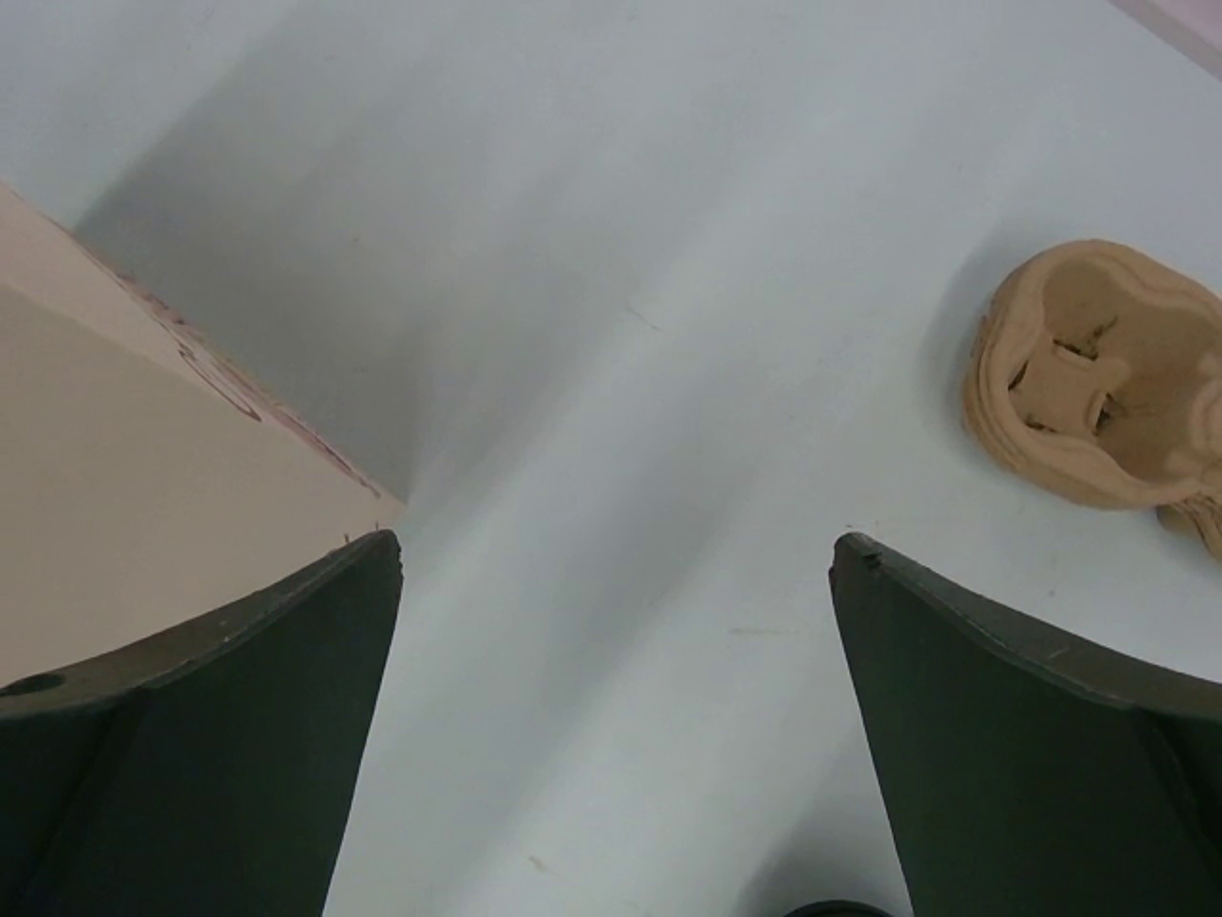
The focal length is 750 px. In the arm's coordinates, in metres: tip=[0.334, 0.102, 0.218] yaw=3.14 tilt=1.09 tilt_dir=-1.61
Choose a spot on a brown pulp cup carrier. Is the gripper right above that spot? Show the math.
Brown pulp cup carrier: at (1093, 390)
Going straight down, the gripper lands at: (590, 586)
Gap right in the picture ≈ 0.236 m
Gap up in the picture ≈ 0.087 m
Picture right, in the arm's axes = (cos(yaw), sin(yaw)) = (cos(3.14), sin(3.14)) = (-1.000, 0.002)
Picture up, in the arm's axes = (-sin(yaw), cos(yaw)) = (-0.002, -1.000)
Move = gap right × picture right + gap up × picture up = 0.236 × (-1.000, 0.002) + 0.087 × (-0.002, -1.000) = (-0.236, -0.087) m
Target = tip + move = (0.334, 0.102) + (-0.236, -0.087) = (0.098, 0.015) m
Length of the move = √((-0.236)² + (-0.087)²) = 0.252 m
Lined up (within 0.02 m)? 0.252 ≥ 0.02, so no
